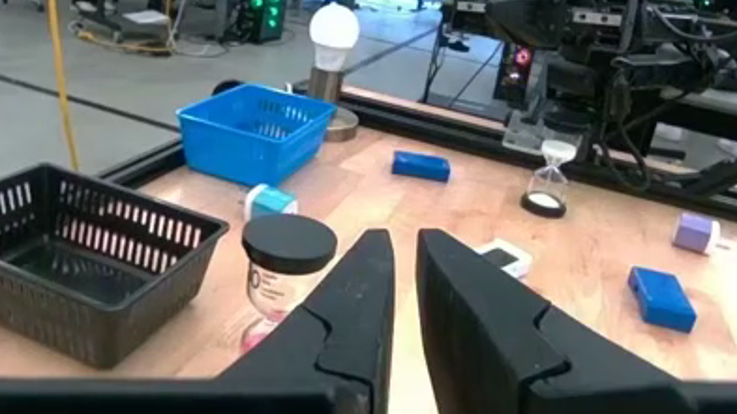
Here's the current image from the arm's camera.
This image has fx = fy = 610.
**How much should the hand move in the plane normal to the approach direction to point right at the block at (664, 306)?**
8.9 in right, then 8.1 in down

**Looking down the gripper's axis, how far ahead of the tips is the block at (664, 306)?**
11.0 in

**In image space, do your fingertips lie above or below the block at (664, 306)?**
above

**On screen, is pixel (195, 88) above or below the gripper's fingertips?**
above

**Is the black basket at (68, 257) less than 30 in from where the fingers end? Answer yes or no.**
yes

